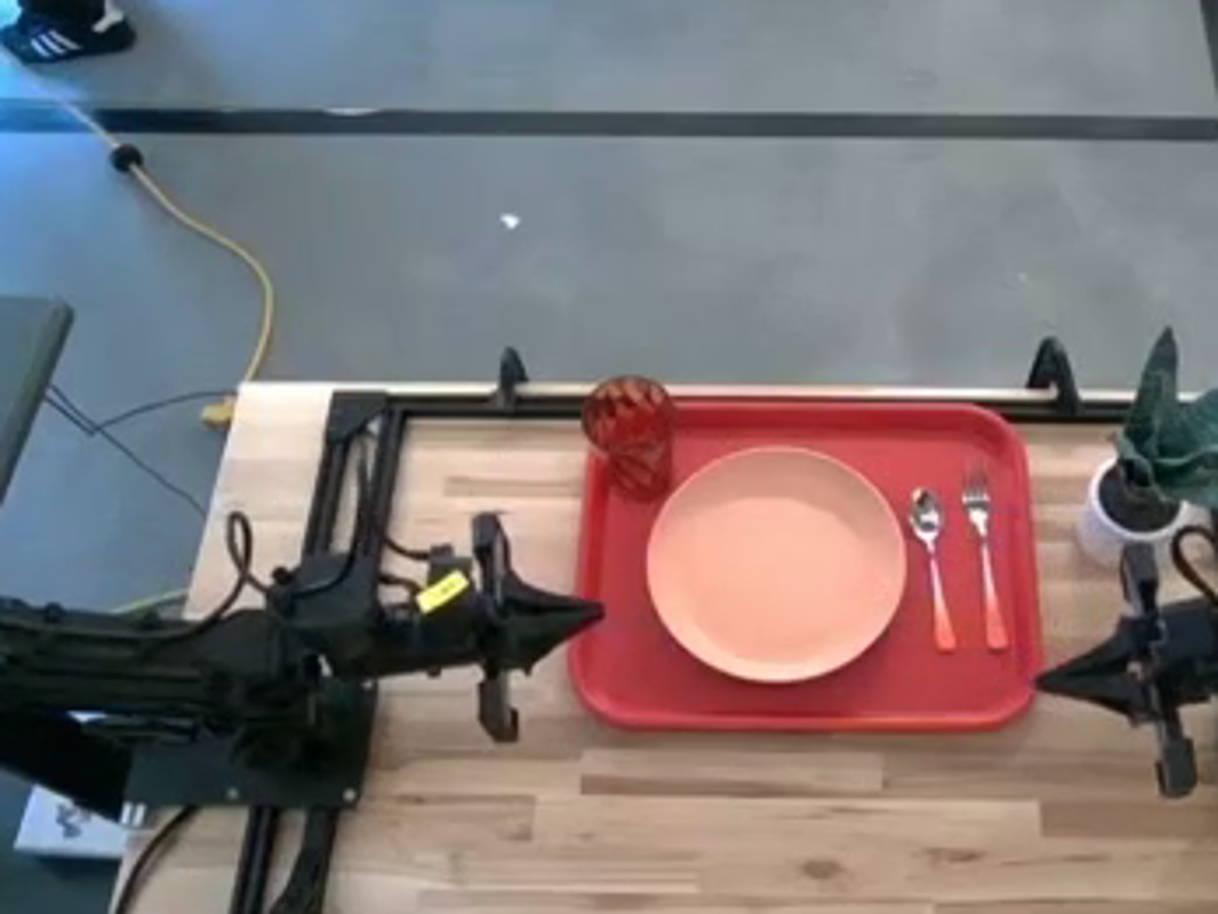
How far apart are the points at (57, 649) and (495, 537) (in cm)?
30.7
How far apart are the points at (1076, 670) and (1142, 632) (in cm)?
5.4
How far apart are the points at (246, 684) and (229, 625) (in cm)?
4.8
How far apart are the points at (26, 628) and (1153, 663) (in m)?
0.784
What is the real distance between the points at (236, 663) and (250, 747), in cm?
12.6
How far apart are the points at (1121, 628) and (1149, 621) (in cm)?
2.1
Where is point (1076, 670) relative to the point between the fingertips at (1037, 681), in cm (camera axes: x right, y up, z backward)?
2.5, 0.8, 1.0
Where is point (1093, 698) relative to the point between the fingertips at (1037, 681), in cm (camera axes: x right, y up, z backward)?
4.0, -1.3, 0.2
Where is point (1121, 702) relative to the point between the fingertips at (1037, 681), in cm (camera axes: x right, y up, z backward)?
6.0, -1.5, 0.4
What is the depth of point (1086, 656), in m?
0.804
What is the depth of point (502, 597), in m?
0.882
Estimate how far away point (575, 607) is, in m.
0.878
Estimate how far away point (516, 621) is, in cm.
85.4
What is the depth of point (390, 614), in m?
0.856
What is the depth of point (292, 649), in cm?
82.7
